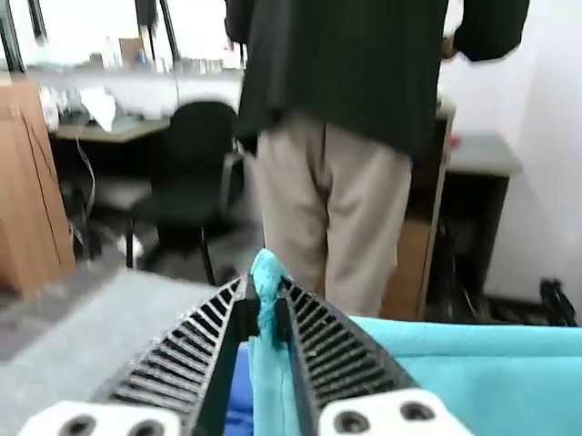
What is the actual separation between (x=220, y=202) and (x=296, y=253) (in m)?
1.29

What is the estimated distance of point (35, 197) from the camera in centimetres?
213.1

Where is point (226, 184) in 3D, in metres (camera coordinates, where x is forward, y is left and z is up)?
(2.191, 0.284, 0.148)

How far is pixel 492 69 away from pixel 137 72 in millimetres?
2052

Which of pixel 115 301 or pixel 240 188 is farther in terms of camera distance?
pixel 240 188

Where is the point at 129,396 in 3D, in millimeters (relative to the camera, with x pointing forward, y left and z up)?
(79, 29, -35)

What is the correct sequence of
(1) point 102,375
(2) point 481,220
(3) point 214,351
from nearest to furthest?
(3) point 214,351 < (1) point 102,375 < (2) point 481,220

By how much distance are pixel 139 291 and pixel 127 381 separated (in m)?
0.76

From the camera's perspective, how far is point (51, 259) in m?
2.25

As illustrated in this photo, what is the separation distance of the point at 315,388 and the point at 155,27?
9.633 feet

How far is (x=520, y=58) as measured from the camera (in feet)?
4.45

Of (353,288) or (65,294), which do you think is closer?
(353,288)

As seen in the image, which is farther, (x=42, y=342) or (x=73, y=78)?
(x=73, y=78)

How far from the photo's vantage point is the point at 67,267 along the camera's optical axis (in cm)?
234.9

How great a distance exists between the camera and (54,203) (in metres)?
2.23

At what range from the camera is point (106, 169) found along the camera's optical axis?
266.9cm

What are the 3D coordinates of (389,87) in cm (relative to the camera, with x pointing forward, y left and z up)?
(68.5, -18.0, 20.7)

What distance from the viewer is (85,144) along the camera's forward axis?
2.63 m

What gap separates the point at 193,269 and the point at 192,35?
1.49 metres

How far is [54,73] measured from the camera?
2.73 meters

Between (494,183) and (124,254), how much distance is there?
6.603ft

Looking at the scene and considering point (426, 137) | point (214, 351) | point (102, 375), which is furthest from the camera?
point (426, 137)

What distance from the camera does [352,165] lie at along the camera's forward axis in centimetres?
76.7
